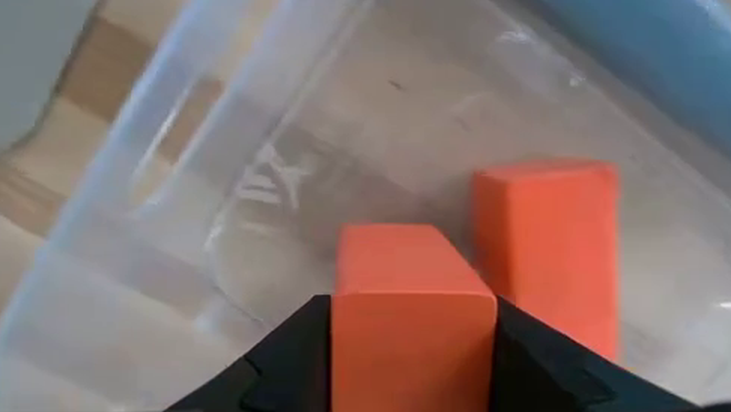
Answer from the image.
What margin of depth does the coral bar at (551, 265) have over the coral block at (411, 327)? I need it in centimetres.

3.8 cm.

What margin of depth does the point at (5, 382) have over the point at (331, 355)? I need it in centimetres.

7.6 cm.

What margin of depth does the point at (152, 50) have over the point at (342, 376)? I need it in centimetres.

6.1 cm.

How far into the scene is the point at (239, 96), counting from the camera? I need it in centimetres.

14.9 cm.

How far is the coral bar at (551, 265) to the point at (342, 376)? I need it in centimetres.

6.5 cm.

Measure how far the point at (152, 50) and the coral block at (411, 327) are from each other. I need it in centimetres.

11.6 cm.

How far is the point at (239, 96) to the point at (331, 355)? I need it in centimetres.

9.2 cm.

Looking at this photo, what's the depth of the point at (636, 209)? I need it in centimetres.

15.9 cm.

